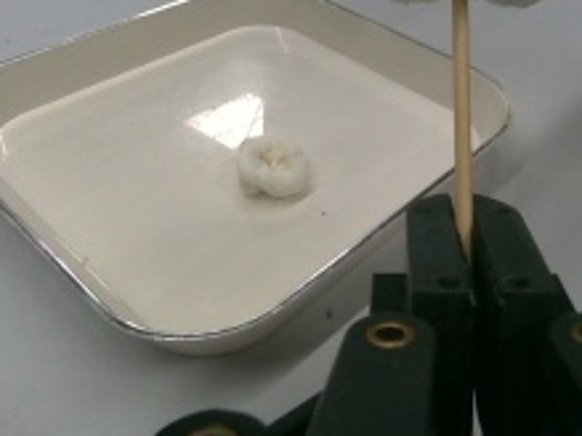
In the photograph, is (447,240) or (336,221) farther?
(336,221)

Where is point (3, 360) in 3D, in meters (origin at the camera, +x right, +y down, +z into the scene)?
(-0.069, 0.035, 0.157)

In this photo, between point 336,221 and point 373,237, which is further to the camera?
point 336,221

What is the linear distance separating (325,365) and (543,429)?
8.9cm

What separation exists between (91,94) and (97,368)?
4.82 inches

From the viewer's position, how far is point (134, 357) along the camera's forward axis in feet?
0.506

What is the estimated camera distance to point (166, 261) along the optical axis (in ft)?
0.569

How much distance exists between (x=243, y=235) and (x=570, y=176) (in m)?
0.114

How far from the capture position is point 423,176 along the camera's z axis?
7.56 inches

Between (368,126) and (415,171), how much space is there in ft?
0.097

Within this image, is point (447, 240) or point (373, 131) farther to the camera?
point (373, 131)

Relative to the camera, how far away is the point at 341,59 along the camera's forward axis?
24.8 centimetres

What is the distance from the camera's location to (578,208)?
0.179 m

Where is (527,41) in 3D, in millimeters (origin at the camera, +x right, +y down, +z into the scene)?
(113, -85, 259)

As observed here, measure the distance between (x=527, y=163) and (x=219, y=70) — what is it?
13.0 centimetres

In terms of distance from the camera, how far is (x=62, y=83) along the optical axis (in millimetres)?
234

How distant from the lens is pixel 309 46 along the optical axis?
0.258m

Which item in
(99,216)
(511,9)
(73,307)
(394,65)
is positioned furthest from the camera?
(511,9)

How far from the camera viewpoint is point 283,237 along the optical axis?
17.6cm

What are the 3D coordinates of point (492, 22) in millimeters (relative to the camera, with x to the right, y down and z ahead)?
(101, -98, 275)

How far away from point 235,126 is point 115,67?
6.1cm

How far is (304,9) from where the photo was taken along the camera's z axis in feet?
0.850

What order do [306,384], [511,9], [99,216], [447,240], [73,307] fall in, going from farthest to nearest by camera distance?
[511,9] > [99,216] > [73,307] > [306,384] > [447,240]
